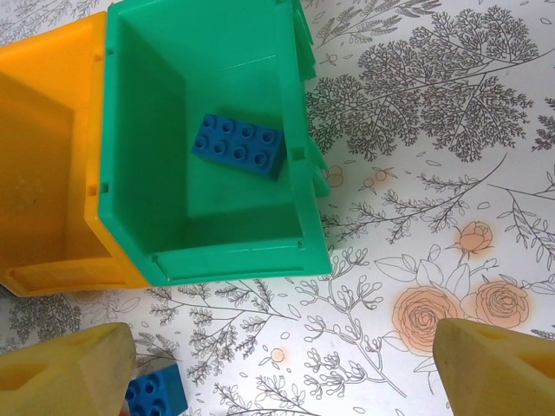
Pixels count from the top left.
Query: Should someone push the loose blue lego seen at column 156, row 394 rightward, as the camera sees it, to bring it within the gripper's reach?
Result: yes
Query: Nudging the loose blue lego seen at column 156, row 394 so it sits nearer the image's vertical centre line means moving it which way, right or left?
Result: right
